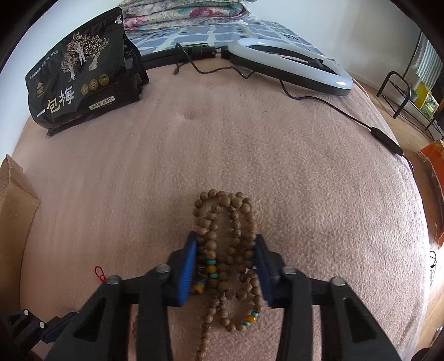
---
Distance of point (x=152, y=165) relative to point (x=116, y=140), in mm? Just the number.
69
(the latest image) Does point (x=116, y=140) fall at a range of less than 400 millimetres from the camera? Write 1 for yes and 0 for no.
1
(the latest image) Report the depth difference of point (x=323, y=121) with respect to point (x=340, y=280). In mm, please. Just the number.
114
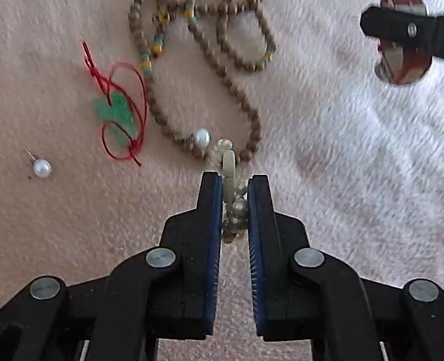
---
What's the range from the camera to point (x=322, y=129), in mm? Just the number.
221
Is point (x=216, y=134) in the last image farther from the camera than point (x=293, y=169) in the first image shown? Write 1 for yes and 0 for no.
1
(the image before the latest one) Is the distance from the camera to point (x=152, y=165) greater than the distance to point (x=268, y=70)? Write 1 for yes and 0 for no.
0
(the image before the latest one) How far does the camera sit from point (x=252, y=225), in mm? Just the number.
114
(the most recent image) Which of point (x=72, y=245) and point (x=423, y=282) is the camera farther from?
point (x=72, y=245)
